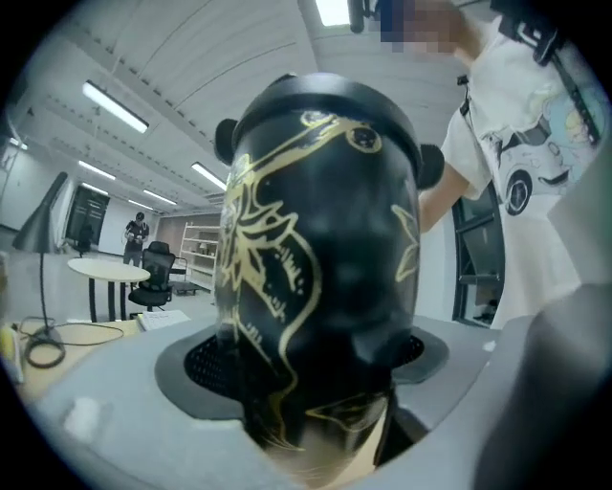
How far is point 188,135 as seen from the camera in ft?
4.531

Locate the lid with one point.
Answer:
(326, 96)

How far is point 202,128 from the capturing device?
1.484m

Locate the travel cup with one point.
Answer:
(316, 267)
